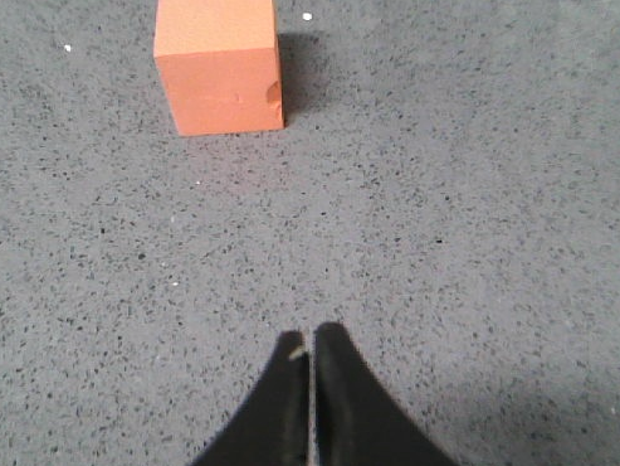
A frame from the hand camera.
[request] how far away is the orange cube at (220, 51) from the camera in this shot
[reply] 11.7 inches
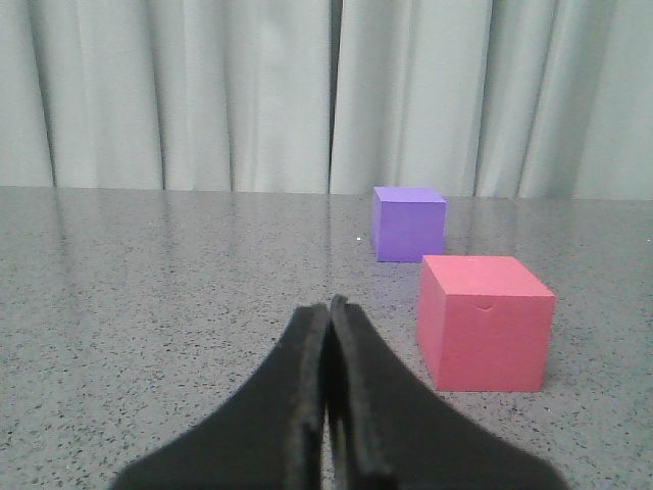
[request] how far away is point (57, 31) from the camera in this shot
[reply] 25.8 inches
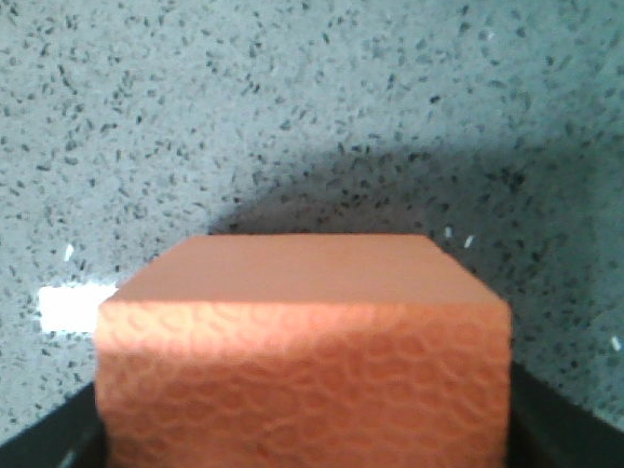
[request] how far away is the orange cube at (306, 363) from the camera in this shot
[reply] 2.9 inches
